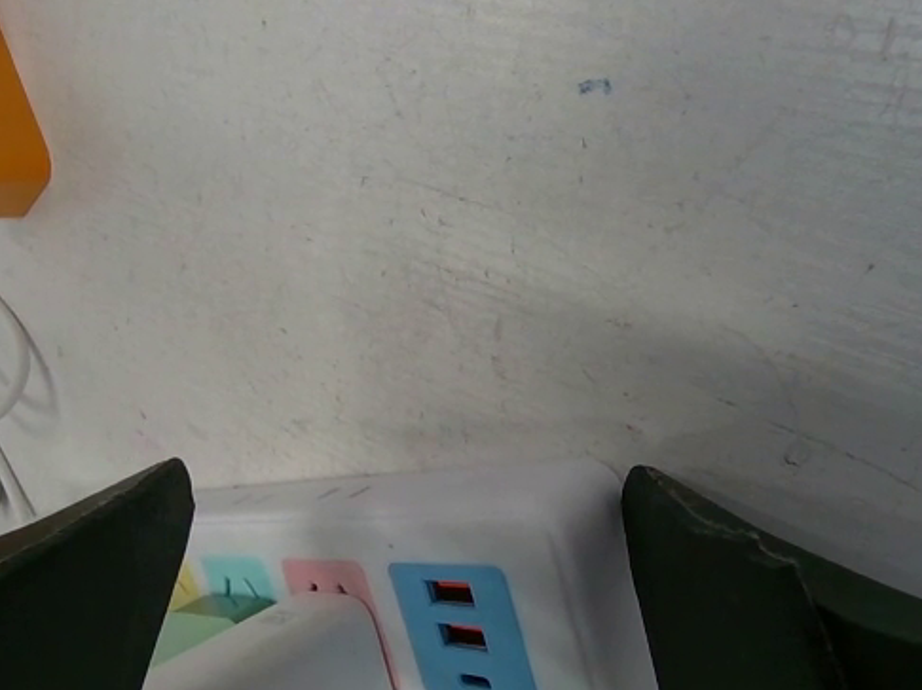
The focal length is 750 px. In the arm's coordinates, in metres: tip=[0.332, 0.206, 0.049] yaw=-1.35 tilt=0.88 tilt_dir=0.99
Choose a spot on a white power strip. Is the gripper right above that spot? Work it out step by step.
White power strip: pixel (488, 575)
Going straight down, the gripper lands at: (504, 436)
Error right in the picture ≈ 0.014 m (as if seen from straight overhead; perspective puts the point's pixel left of the landing spot)
Error up in the picture ≈ -0.020 m
Picture right, in the arm's axes = (cos(yaw), sin(yaw)) = (cos(-1.35), sin(-1.35)) = (0.219, -0.976)
Picture up, in the arm's axes = (-sin(yaw), cos(yaw)) = (0.976, 0.219)
Move = error right * picture right + error up * picture up = 0.014 * (0.219, -0.976) + (-0.020) * (0.976, 0.219) = (-0.016, -0.018) m
Target = tip + move = (0.332, 0.206) + (-0.016, -0.018) = (0.316, 0.188) m
Length of the move = sqrt((-0.016)^2 + (-0.018)^2) = 0.024 m
Lined up (within 0.02 m)? 0.024 >= 0.02, so no
